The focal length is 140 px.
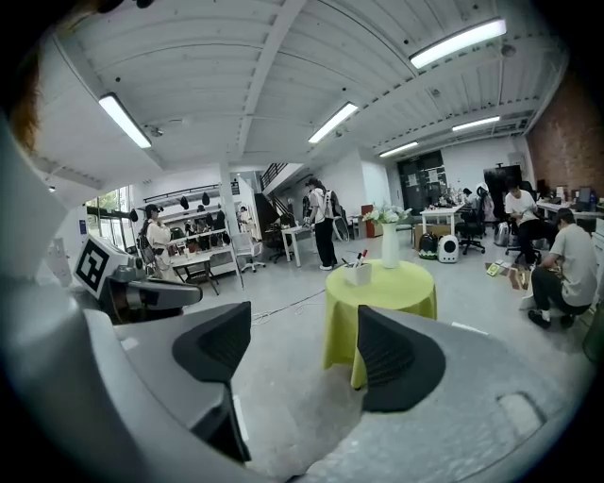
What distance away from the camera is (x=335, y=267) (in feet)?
8.06

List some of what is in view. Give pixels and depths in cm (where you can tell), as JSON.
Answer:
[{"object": "holder", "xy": [358, 274], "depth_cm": 56.8}, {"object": "table", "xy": [382, 304]}]

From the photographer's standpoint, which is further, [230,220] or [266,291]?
[230,220]

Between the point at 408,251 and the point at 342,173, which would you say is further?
the point at 342,173

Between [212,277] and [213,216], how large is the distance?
1.30m

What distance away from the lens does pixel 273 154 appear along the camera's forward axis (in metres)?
3.49

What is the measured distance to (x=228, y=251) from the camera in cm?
296.0

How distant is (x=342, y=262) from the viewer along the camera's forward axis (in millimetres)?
2633

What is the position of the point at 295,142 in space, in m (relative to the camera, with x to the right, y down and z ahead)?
(-0.183, -2.402, 3.216)

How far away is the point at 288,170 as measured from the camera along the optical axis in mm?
4954

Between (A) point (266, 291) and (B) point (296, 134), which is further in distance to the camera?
(B) point (296, 134)

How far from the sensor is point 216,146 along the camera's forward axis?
257.9 centimetres

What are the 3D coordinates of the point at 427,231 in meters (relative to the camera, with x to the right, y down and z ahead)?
(2.163, -0.113, 2.037)

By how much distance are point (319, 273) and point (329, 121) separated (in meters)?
2.50

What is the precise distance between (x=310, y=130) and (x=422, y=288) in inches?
137.01

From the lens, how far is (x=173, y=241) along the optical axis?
2.16 m

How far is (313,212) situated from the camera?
2243 mm

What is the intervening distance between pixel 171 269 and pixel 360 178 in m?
4.88
